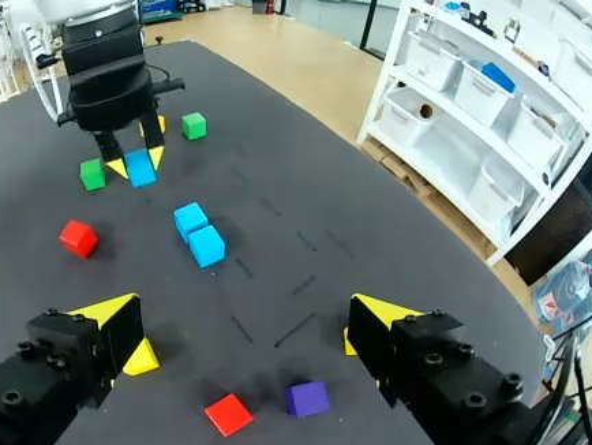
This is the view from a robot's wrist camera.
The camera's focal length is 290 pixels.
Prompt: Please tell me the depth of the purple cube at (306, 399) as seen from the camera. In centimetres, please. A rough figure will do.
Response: I'd say 20 cm.

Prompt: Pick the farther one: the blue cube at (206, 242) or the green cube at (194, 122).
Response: The green cube is deeper.

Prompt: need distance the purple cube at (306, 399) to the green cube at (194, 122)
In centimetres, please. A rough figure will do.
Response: That's roughly 41 cm.

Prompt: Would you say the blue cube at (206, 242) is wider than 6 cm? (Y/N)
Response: N

